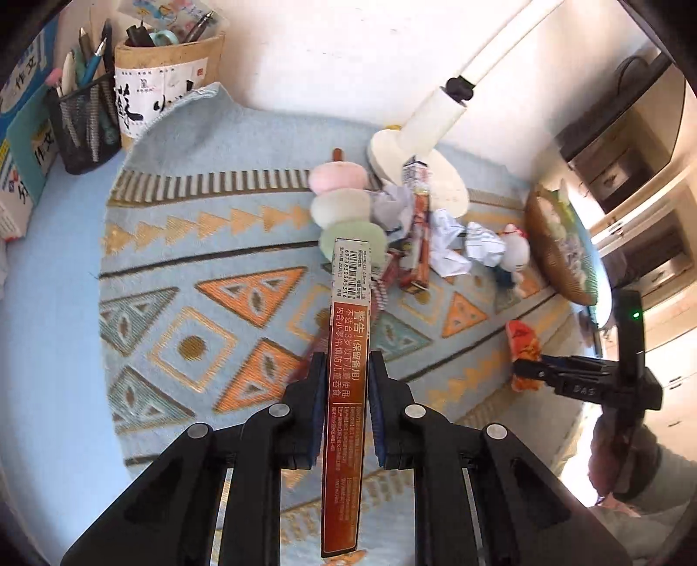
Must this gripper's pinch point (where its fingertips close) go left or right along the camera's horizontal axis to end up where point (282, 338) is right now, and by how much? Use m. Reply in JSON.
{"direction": "left", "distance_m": 0.047}

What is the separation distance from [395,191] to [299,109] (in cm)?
16.1

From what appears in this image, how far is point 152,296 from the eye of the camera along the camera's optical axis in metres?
0.16

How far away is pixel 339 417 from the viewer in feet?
0.32

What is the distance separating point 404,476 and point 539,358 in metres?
0.20

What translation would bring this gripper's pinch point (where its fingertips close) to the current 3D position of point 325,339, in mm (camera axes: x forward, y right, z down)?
(77, -16, 3)

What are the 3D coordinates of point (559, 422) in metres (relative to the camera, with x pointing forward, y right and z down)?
(0.319, 0.379, 0.233)

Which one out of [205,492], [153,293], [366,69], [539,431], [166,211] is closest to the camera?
[205,492]

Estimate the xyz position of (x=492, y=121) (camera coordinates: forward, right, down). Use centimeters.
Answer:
(35.4, 26.3, -30.5)

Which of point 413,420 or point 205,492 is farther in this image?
point 413,420

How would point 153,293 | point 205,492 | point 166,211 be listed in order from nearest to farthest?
point 205,492 < point 153,293 < point 166,211

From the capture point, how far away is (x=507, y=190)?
51.3cm

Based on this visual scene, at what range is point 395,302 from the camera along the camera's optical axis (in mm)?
251

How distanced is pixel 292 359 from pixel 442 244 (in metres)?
0.18

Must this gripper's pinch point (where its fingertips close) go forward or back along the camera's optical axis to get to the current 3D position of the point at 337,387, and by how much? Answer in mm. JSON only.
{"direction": "back", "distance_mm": 30}

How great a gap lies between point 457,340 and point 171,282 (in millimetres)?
276

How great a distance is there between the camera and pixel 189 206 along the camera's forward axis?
0.20 meters

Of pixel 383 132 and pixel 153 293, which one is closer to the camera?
pixel 153 293

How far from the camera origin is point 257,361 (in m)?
0.18

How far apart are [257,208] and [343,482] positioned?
0.718 feet

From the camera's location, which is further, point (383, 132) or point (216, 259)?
point (383, 132)

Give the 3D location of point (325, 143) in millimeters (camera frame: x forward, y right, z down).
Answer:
(296, -25, -184)

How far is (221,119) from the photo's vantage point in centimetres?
21.3

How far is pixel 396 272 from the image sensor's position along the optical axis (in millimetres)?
240

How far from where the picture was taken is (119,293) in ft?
0.48

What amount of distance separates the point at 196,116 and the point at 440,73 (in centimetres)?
30.1

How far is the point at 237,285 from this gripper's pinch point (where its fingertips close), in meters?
0.11
